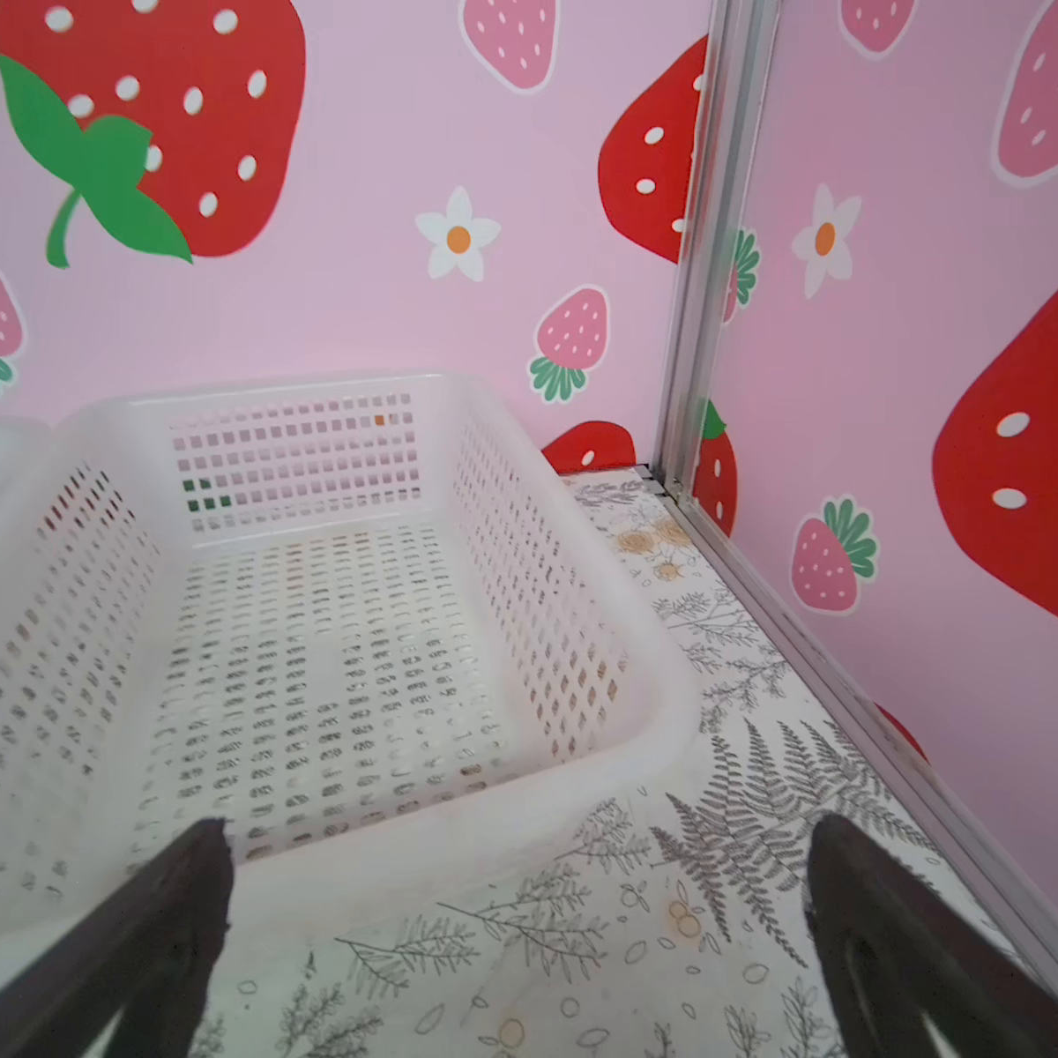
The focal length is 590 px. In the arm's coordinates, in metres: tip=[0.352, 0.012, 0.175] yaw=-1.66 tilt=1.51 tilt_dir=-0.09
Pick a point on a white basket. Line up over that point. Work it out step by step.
White basket: pixel (293, 611)
Spot straight below the gripper: below the image
Offset right in the image ≈ -0.140 m
Offset up in the image ≈ 0.242 m
Image right, in the arm's axes = (cos(yaw), sin(yaw)) = (cos(-1.66), sin(-1.66)) = (-0.089, -0.996)
Image up, in the arm's axes = (-sin(yaw), cos(yaw)) = (0.996, -0.089)
Move = offset right · image right + offset up · image up = -0.140 · (-0.089, -0.996) + 0.242 · (0.996, -0.089) = (0.253, 0.118) m
Target = tip + move = (0.352, 0.012) + (0.253, 0.118) = (0.605, 0.130) m
Distance to move = √(0.253² + 0.118²) = 0.279 m
Lined up before moving (within 0.02 m)? 0.279 ≥ 0.02, so no
